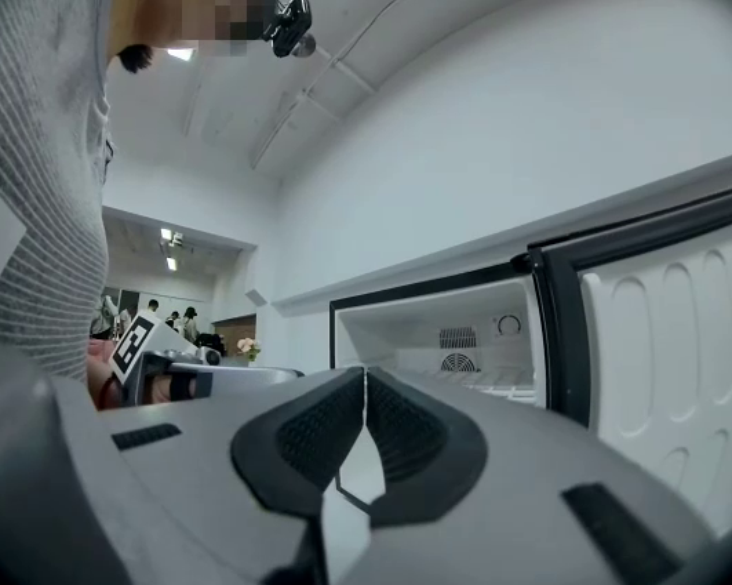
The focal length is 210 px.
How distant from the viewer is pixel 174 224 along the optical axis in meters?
1.64

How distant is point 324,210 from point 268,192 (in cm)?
139.5

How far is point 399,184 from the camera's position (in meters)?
1.11

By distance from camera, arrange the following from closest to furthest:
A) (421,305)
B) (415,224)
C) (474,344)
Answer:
(421,305)
(474,344)
(415,224)

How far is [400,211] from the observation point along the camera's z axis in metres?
1.08

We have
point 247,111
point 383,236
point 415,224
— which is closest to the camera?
point 415,224

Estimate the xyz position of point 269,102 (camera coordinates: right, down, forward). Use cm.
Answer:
(-101.7, -195.8, 153.9)

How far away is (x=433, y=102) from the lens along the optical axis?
953 mm

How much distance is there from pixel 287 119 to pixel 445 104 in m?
1.58

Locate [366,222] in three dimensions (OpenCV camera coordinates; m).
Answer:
(0.001, -0.438, 1.263)

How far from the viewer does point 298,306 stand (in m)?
1.96

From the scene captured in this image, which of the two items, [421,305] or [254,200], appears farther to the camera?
[254,200]

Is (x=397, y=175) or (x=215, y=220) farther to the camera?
(x=215, y=220)

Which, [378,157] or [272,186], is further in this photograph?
[272,186]

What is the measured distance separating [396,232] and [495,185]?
1.783 ft

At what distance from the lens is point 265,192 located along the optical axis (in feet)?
7.85

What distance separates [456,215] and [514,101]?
681mm

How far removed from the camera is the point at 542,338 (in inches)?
7.72

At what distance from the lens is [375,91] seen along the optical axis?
4.457 ft

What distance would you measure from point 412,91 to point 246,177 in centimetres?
223.4

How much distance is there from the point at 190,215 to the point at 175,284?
4.01 m

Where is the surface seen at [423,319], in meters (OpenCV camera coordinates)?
(0.148, 0.070, 0.528)

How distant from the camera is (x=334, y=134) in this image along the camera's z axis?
5.709 feet
